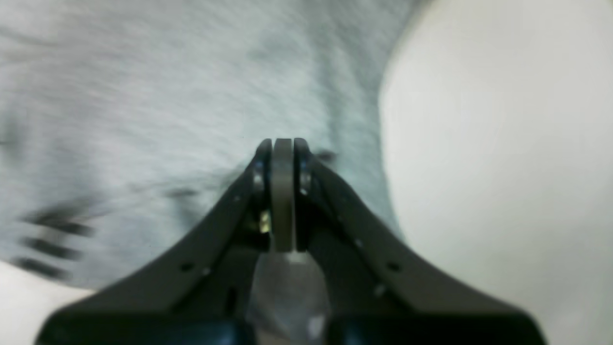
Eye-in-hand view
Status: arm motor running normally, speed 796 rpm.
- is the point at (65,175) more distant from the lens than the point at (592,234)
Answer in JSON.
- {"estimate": true}
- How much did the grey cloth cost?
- The photo can't show what the cloth cost, so I can't tell.
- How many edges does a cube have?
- A cube has 12 edges.
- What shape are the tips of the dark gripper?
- Narrow and tapered
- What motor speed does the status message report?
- The reported motor speed is 796 rpm.
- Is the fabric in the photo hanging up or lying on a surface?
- It is lying on a pale surface.
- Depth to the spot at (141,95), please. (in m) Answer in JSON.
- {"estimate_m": 0.153}
